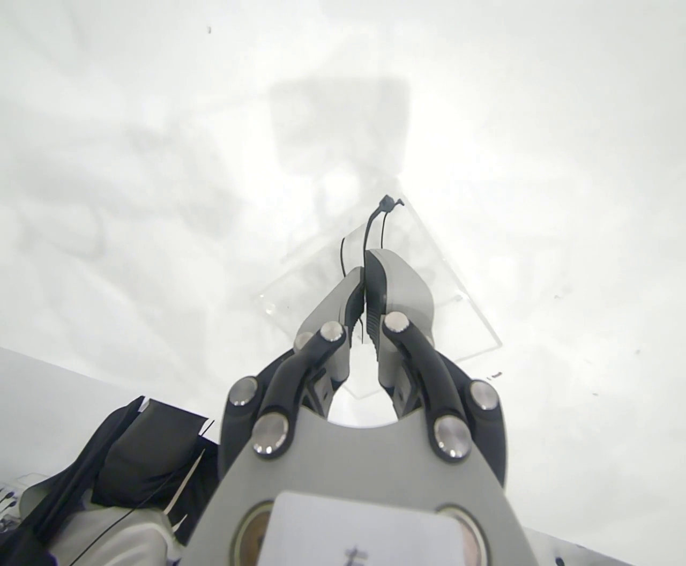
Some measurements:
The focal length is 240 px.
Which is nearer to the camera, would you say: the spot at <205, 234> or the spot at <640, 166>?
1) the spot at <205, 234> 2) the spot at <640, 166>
2
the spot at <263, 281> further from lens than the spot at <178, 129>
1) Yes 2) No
1
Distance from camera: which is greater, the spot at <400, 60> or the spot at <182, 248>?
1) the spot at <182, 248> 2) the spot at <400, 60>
1
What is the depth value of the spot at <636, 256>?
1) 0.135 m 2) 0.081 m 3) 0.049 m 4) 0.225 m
1
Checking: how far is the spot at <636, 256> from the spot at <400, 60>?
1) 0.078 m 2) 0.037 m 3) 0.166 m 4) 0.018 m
3
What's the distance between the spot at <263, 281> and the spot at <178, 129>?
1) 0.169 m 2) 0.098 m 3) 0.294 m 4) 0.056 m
2
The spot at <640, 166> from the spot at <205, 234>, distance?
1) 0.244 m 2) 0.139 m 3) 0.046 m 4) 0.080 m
1
